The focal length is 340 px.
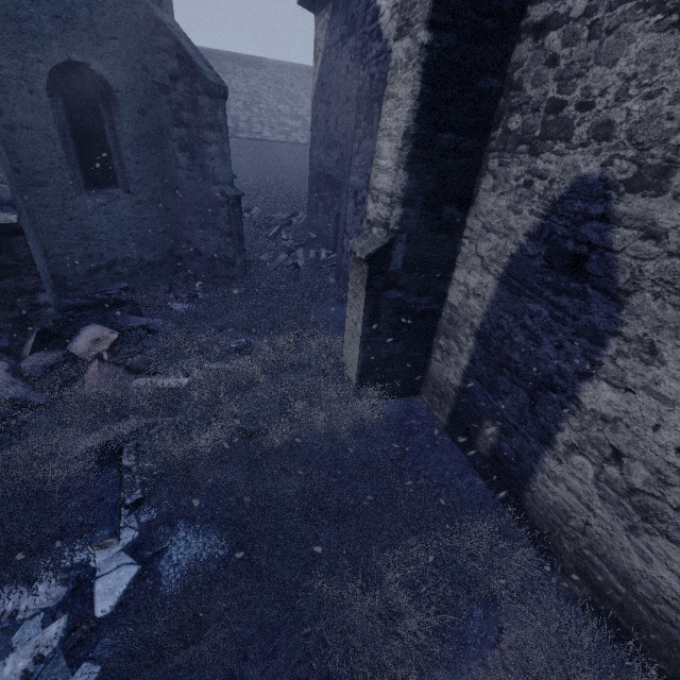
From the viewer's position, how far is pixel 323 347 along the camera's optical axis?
19.2ft

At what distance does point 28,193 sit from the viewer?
527 cm

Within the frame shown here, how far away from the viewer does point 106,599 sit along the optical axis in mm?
2734

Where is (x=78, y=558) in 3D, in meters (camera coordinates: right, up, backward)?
(-2.28, -1.90, -2.96)

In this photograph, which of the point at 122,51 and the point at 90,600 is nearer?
the point at 90,600

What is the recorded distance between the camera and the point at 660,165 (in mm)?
2248

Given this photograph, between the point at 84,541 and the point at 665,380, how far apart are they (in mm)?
4718

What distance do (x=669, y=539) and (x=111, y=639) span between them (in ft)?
12.9

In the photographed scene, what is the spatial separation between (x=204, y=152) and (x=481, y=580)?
7.81 meters

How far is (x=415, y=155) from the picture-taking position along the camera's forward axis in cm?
351

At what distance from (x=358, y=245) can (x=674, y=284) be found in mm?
2886

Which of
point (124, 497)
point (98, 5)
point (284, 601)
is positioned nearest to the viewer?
point (284, 601)

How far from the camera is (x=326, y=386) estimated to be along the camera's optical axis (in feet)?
16.2

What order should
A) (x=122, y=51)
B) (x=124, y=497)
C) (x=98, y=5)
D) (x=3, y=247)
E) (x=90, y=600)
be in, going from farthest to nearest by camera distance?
(x=122, y=51) > (x=98, y=5) > (x=3, y=247) > (x=124, y=497) > (x=90, y=600)

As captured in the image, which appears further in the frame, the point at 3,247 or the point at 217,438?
the point at 3,247

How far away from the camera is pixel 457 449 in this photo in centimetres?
454

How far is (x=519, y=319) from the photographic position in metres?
3.45

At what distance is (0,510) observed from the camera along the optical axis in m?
2.82

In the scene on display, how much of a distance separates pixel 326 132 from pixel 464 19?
8718 millimetres

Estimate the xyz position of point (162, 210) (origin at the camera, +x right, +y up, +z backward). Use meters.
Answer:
(-3.71, 2.69, -7.08)

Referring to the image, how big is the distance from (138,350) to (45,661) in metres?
3.69

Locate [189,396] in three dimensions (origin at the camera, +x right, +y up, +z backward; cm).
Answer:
(-200, -75, -451)

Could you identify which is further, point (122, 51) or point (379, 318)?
point (122, 51)
